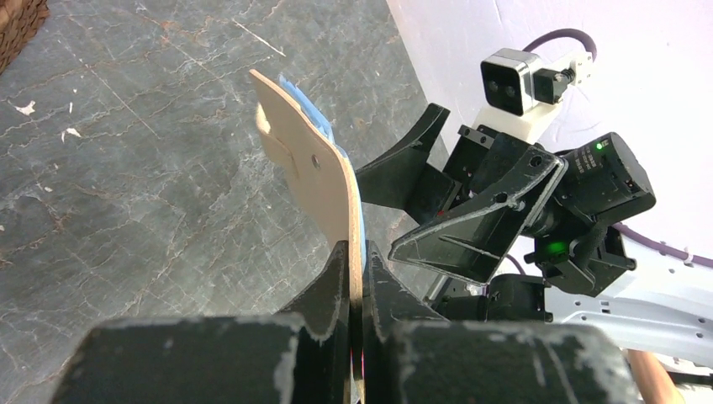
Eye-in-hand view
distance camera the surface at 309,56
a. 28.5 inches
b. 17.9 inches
b
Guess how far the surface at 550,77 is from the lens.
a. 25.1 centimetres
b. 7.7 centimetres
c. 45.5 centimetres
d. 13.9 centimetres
a
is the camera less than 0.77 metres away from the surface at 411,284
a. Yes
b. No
a
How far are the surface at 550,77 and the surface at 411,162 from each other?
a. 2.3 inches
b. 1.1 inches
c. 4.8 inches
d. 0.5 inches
c
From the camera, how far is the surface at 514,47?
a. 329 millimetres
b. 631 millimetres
b
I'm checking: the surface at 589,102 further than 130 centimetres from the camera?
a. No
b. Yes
a
